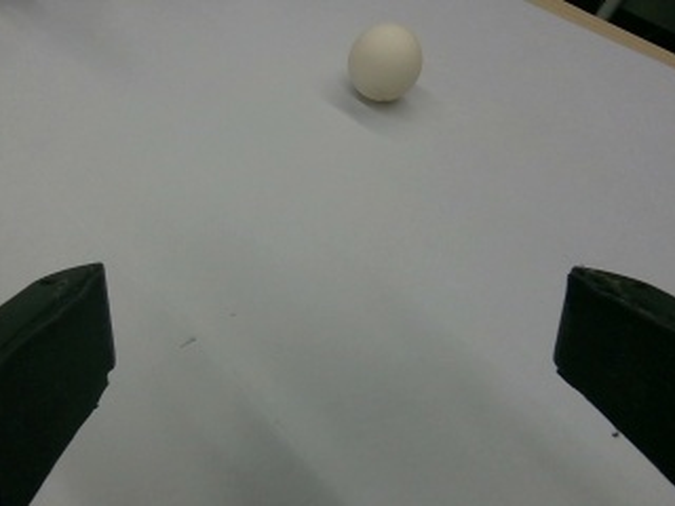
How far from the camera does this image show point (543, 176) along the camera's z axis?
0.256 m

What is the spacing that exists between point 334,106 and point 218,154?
7.6 cm

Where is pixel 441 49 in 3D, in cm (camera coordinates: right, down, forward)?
(6.9, -13.6, 31.4)

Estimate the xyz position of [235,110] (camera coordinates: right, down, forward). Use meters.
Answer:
(-0.055, -0.076, 0.239)

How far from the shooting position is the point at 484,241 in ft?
0.721

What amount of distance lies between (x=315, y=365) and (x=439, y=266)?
0.074 m

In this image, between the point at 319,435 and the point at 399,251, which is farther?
the point at 399,251

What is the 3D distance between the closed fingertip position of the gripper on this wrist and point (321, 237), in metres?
0.090

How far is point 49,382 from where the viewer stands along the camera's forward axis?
64mm

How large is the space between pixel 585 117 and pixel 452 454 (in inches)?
9.19

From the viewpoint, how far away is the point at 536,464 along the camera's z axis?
165 mm

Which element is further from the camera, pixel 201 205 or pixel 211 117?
pixel 211 117

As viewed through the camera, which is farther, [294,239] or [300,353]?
[294,239]

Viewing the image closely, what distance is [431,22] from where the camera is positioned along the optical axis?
1.096ft

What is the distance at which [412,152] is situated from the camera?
0.247 metres

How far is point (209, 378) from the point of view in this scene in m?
0.156

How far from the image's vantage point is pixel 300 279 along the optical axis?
0.615 feet

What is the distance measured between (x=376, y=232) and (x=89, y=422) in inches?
5.31

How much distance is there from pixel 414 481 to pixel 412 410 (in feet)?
0.077

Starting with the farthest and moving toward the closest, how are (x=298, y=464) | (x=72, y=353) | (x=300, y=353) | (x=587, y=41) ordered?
(x=587, y=41) > (x=300, y=353) > (x=298, y=464) > (x=72, y=353)

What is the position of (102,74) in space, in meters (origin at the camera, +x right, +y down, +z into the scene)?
(-0.127, -0.097, 0.236)

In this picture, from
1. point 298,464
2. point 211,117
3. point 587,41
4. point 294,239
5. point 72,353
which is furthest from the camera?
point 587,41

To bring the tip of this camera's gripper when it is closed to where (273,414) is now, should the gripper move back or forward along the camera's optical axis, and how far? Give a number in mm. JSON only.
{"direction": "forward", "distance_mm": 42}

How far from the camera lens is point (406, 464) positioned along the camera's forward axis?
15.5 centimetres

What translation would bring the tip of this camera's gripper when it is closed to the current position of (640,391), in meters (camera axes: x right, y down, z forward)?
(0.051, 0.016, -0.034)

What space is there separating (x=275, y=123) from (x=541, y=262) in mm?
147

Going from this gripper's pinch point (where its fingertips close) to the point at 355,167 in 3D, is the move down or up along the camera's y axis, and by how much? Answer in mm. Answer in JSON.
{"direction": "up", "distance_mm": 49}
